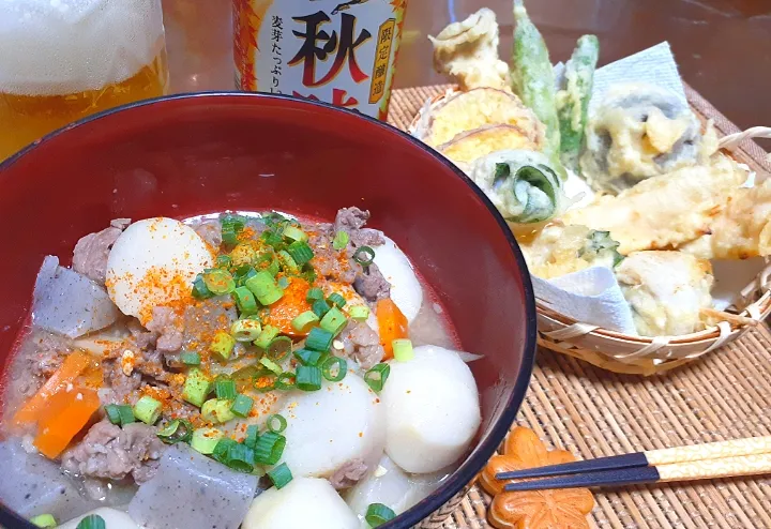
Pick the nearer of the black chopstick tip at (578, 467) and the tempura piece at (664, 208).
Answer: the black chopstick tip
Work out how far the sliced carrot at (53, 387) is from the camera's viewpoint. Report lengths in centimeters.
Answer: 26.6 cm
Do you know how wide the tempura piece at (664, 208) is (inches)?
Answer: 1.0 in
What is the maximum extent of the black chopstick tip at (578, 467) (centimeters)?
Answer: 4.7 cm
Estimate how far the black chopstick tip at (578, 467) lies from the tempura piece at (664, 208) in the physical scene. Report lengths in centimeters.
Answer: 10.6 cm
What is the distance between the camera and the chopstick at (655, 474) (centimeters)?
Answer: 30.4 cm
